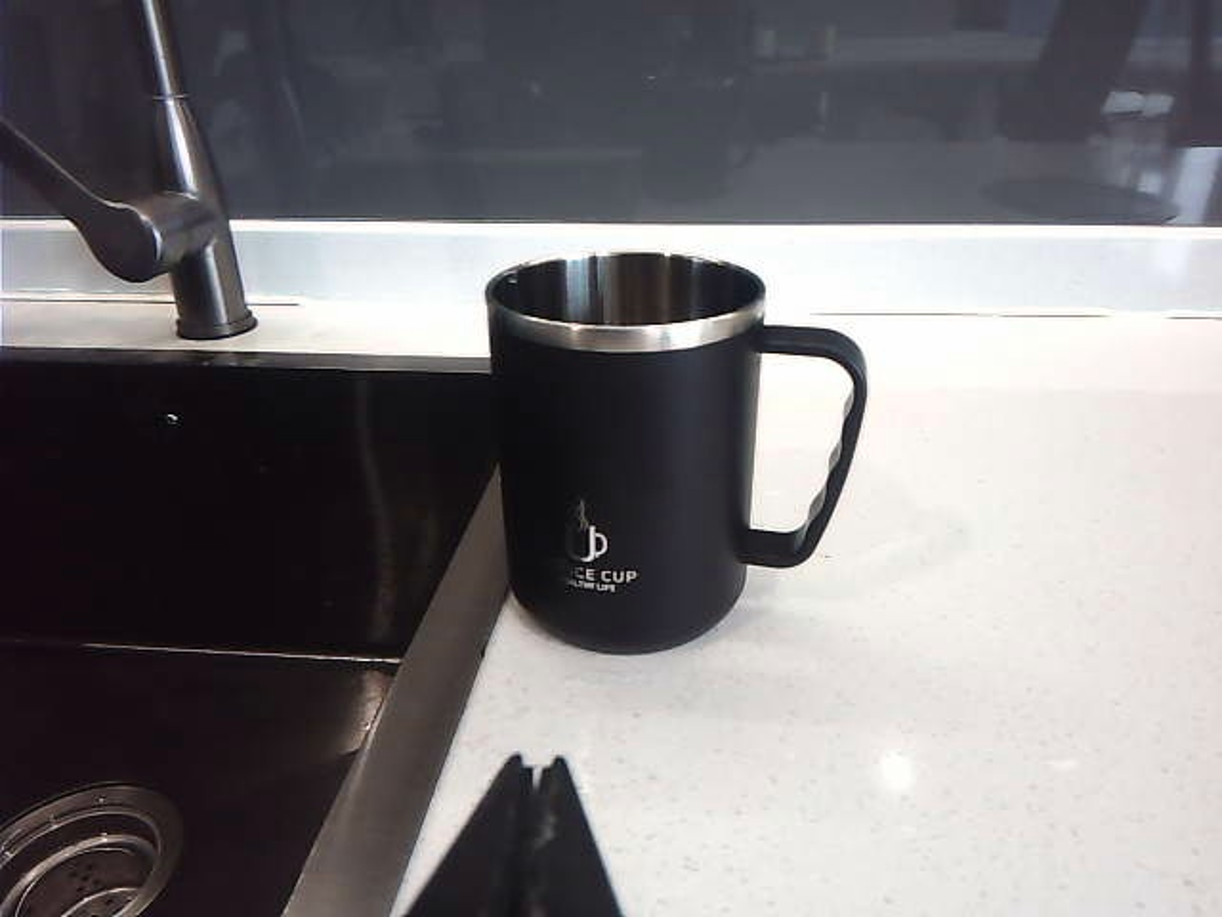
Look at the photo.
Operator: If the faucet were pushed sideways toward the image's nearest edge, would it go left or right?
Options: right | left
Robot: left
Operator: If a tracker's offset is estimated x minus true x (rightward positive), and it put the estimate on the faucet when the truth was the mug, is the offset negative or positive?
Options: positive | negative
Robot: negative
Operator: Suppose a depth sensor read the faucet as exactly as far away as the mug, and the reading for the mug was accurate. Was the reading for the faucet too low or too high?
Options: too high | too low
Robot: too low
